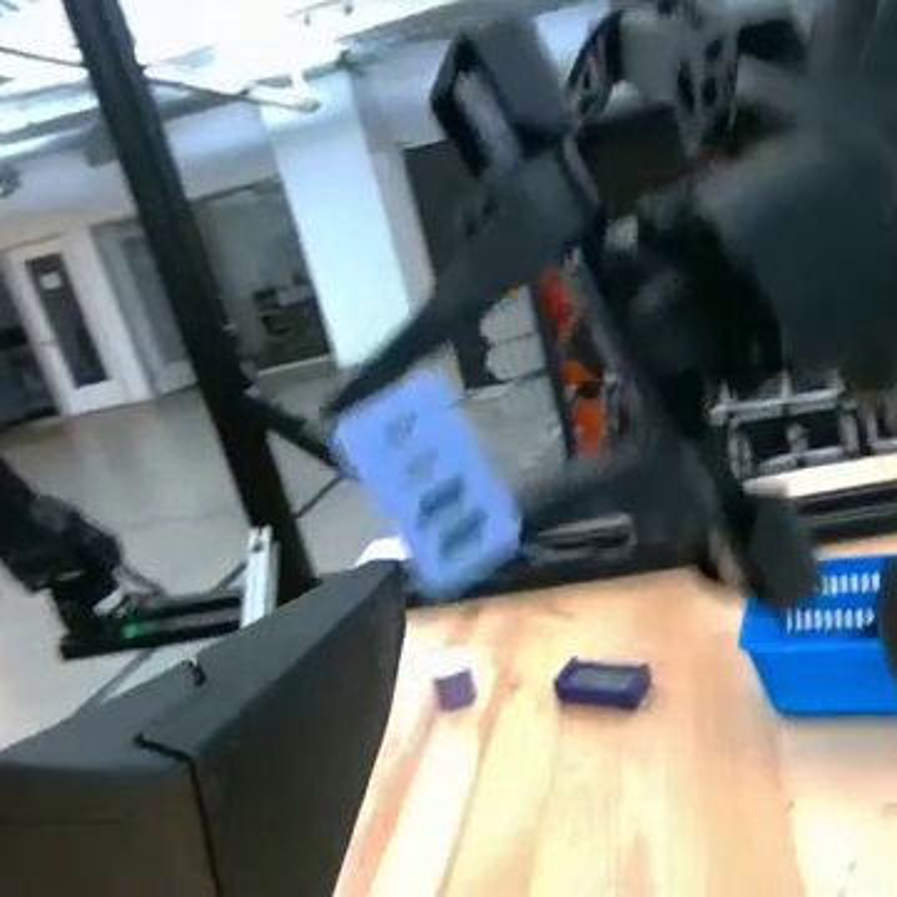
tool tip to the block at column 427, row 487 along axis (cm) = 8.1
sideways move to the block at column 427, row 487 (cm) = 4.2 left
